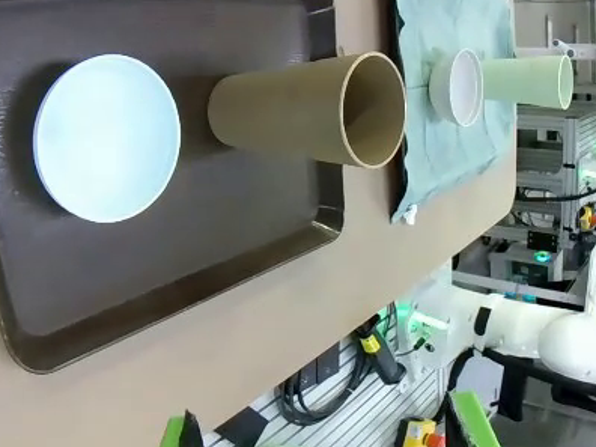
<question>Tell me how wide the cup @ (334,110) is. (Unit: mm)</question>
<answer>70</answer>
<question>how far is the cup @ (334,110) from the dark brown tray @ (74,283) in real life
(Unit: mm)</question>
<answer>241</answer>
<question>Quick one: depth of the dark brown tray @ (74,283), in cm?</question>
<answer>38.2</answer>
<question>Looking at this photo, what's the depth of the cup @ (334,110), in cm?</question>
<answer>36.8</answer>
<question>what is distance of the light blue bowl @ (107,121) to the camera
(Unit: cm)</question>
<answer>34.4</answer>
